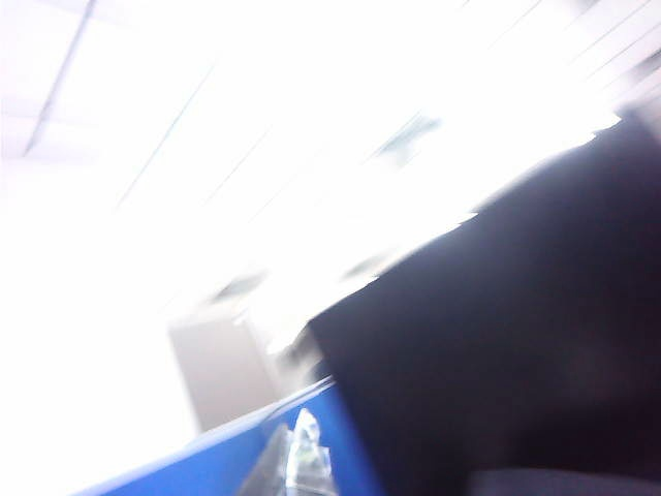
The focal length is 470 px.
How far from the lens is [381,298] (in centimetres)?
72.3

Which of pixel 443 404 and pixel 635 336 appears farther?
pixel 443 404

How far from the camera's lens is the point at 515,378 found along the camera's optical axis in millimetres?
606

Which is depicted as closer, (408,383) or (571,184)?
(571,184)

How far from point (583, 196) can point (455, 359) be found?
271mm

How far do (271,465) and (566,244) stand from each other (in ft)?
1.775

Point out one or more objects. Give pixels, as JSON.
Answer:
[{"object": "blue partition", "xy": [208, 459]}]

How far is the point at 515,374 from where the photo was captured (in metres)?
0.605

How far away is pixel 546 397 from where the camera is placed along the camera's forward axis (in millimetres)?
585

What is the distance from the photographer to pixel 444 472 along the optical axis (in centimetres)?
70.1

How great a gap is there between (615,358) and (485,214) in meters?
0.218

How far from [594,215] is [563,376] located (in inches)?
7.73

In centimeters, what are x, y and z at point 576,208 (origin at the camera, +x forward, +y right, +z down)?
(53.6, 27.3, -4.4)

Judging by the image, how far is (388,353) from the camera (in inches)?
28.74

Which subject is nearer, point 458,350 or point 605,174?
point 605,174

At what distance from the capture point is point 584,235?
0.534 m

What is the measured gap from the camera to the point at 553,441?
0.589 metres

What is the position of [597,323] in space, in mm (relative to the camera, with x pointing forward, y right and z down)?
(536, 296, 88)
